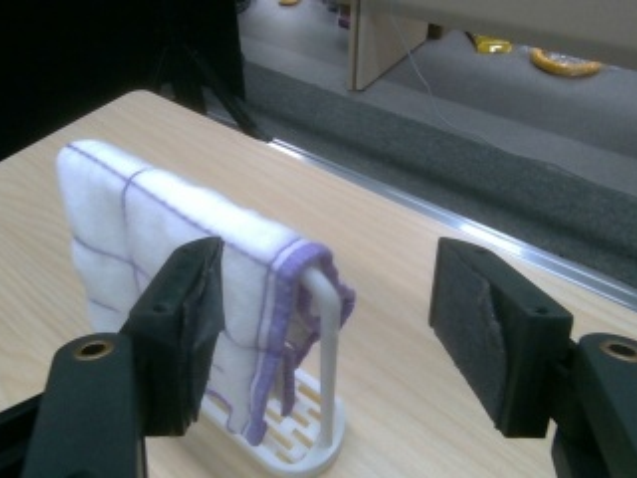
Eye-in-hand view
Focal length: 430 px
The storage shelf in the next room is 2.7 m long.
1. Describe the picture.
Two dark gripper fingers reach over a light wooden table where a white cloth with purple lines and edging hangs on a white rack.
2. I want to know how far the white plastic rack at (305, 439) is from the camera. Measure in centimetres. Round it. Just the number.
29
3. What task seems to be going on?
The gripper seems to be handling a towel on a rack, either hanging it or about to take it off.
4. How far would I have to move to get from the white plastic rack at (305, 439) to point (219, 363) in a straight line? Measure in centimetres. Round it. Just the number.
13
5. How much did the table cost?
I can't tell its price from the photo.
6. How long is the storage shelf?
2.7 m
7. What distance is point (178, 275) from the camera at? Measure in centimetres. Round it. Just the number.
8
